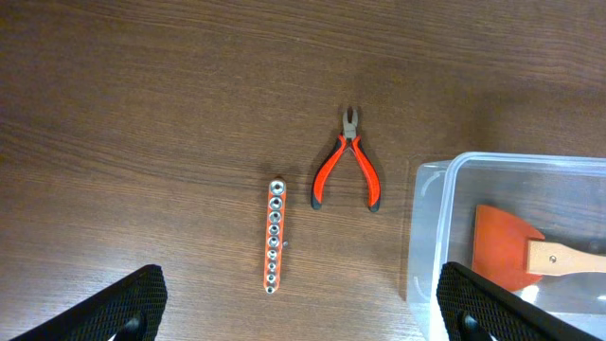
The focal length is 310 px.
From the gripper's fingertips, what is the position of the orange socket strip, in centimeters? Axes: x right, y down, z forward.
(-2.7, -0.7, 22.1)
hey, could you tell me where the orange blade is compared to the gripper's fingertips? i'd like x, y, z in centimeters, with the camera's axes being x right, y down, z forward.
(21.7, 3.2, 23.3)
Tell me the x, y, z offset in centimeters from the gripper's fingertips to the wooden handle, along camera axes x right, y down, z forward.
(26.6, 6.0, 22.7)
